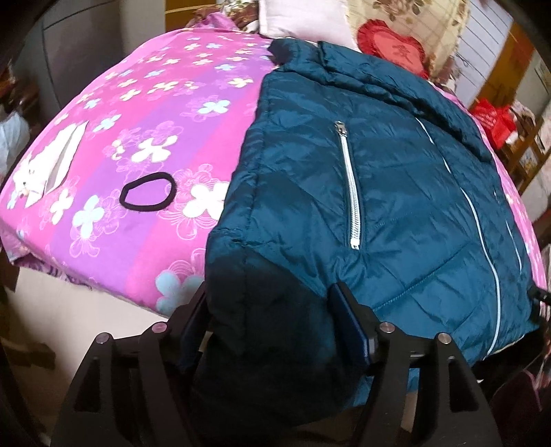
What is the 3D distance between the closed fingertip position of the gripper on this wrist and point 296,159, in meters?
0.090

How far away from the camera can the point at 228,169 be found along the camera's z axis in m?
0.167

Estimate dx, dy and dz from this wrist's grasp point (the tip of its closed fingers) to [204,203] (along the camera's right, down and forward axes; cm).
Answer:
(-5.2, -5.4, 1.7)

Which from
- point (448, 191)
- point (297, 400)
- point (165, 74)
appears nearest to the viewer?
point (297, 400)

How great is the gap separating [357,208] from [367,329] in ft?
0.289

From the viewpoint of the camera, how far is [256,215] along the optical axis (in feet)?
0.391

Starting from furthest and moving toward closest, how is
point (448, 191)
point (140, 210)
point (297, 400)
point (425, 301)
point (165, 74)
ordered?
point (165, 74) > point (448, 191) > point (140, 210) > point (425, 301) > point (297, 400)

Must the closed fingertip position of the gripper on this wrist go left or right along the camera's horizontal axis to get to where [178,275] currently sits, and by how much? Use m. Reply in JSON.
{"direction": "left", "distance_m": 0.061}

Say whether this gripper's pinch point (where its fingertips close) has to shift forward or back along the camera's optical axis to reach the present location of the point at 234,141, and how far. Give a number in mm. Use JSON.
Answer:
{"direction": "forward", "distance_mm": 55}

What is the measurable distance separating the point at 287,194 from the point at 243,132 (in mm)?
106

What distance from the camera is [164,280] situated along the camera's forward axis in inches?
4.62

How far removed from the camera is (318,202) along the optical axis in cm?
13.4

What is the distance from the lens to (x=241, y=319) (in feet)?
0.289

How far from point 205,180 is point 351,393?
0.174 meters

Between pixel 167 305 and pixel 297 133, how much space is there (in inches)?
6.49

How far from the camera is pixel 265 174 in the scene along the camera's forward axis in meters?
0.136

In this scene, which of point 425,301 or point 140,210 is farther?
point 140,210

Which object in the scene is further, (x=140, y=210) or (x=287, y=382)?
(x=140, y=210)

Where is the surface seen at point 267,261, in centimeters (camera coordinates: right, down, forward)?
(-0.4, 1.6, 10.6)

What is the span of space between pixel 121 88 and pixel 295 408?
0.477 metres

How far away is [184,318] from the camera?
0.077 m

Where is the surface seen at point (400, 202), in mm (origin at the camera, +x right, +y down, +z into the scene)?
(97, -22, 144)

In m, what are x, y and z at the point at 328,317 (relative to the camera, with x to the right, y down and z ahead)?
(0.027, 0.044, 0.099)

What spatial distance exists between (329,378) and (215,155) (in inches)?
7.21

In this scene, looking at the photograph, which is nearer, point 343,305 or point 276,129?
point 343,305

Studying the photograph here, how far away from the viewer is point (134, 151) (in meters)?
0.165

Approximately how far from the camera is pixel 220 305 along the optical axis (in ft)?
0.295
